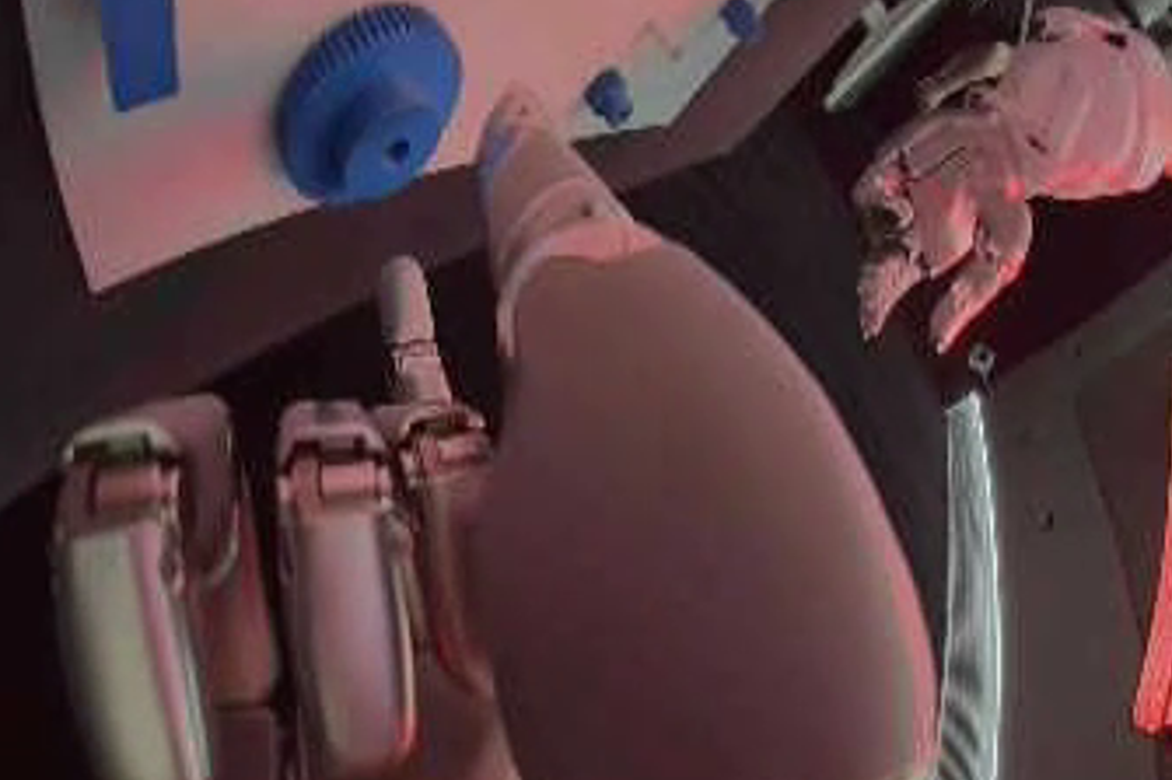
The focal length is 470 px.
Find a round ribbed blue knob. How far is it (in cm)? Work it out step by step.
Pixel: (376, 92)
Opposite edges: (318, 202), (415, 8)
Size in the image = √((415 - 318)² + (202 - 8)²) = 217 px
Physical size ≈ 5.6 cm
Depth = focal length · physical size / size in the image = 470 · 5.6 / 217 = 12.1 cm
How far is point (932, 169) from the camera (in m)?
0.249
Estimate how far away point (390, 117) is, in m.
0.121
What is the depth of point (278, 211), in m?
0.154
